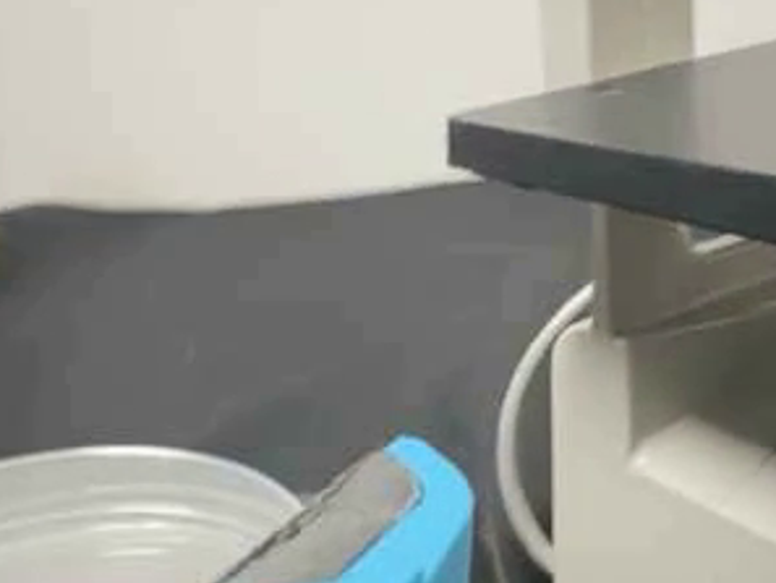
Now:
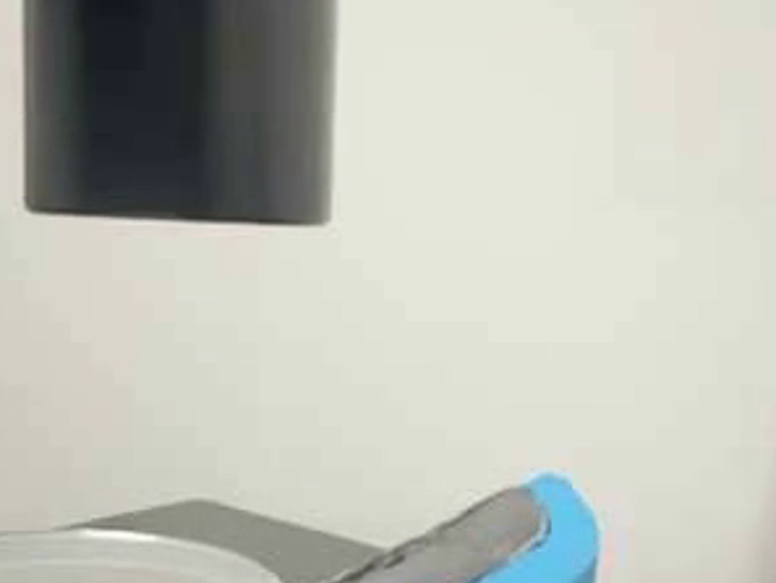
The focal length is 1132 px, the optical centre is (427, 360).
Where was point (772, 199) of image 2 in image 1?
out of view
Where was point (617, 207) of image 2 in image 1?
out of view
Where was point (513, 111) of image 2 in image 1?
out of view
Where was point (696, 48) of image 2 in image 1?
out of view
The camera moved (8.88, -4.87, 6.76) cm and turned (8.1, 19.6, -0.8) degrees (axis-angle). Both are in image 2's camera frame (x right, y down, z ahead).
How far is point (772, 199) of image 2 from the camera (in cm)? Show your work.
In image 1: out of view, so can't triangulate
Depth: about 26.6 cm
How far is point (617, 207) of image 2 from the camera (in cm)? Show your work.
In image 1: out of view, so can't triangulate
Depth: about 28.7 cm
